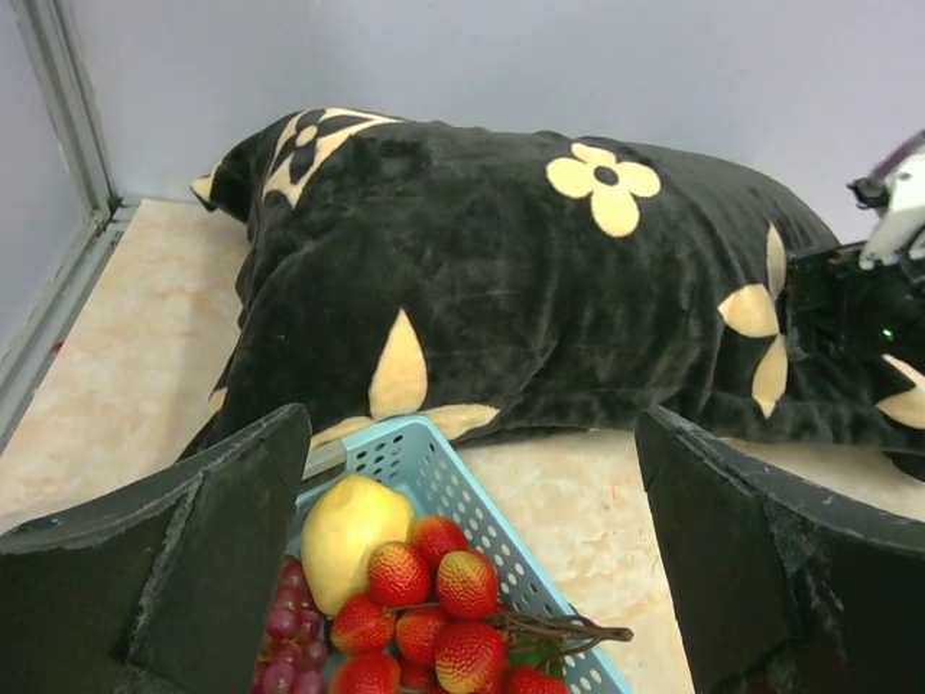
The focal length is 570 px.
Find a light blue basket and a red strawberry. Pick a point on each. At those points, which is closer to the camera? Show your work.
Light blue basket: pixel (402, 451), depth ≈ 42.4 cm
Red strawberry: pixel (364, 628), depth ≈ 32.5 cm
Compare the depths: 32.5 < 42.4
Answer: red strawberry
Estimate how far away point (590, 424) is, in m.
0.466
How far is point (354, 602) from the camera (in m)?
0.337
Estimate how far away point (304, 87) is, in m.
0.602
